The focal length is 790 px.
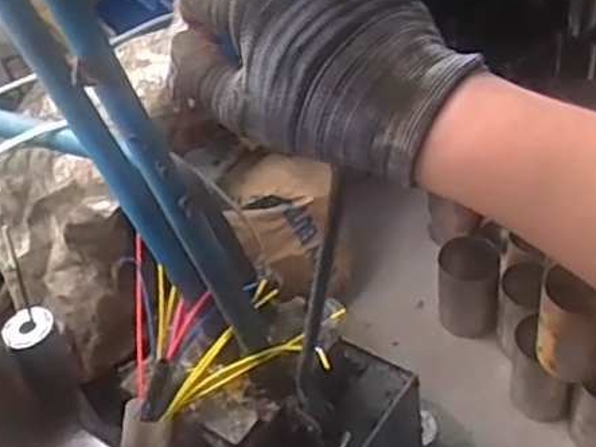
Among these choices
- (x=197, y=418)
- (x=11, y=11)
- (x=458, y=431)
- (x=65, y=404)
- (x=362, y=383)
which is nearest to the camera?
(x=11, y=11)

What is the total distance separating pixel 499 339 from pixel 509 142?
2.904ft

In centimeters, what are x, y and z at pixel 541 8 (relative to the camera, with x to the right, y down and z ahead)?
(48.0, -42.3, 149.7)

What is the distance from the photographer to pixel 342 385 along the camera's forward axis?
870 millimetres

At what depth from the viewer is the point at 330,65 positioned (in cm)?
33.3

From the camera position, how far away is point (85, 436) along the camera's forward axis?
0.651 m

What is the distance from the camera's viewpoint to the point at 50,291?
0.820 metres

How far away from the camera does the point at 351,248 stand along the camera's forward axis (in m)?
1.253

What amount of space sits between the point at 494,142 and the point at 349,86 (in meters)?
0.067

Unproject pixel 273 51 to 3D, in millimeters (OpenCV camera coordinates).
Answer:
(-10, -74, 337)

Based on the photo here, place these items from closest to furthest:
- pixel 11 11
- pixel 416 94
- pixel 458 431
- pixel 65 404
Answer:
pixel 416 94 < pixel 11 11 < pixel 65 404 < pixel 458 431

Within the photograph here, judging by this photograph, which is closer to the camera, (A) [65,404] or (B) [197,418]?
(A) [65,404]

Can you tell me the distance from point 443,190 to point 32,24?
36.3cm

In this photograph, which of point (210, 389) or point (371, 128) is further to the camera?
point (210, 389)

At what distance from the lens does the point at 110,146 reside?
616 mm

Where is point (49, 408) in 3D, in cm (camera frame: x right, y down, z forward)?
(-19.5, 14.5, 65.5)

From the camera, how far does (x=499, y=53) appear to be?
1.578m

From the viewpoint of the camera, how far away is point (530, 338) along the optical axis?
39.14 inches

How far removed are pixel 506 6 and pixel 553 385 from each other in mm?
815

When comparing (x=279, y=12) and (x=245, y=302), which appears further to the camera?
(x=245, y=302)

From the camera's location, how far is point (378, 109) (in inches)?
13.19

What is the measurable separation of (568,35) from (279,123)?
1.307 m

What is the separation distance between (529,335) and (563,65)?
745mm
